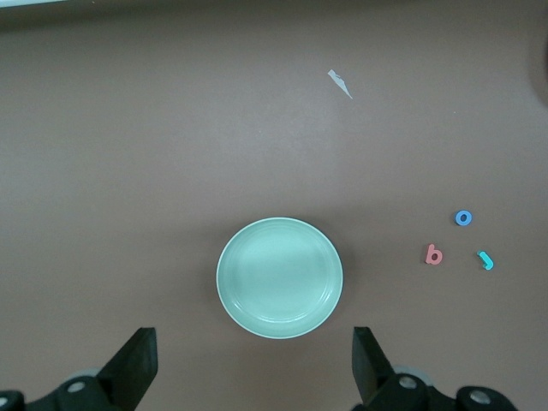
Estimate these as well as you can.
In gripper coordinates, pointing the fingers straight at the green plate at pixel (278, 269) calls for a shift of 0.013 m to the right and 0.068 m down.
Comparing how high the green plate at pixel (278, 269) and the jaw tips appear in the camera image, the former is higher.
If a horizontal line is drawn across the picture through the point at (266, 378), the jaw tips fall above it.
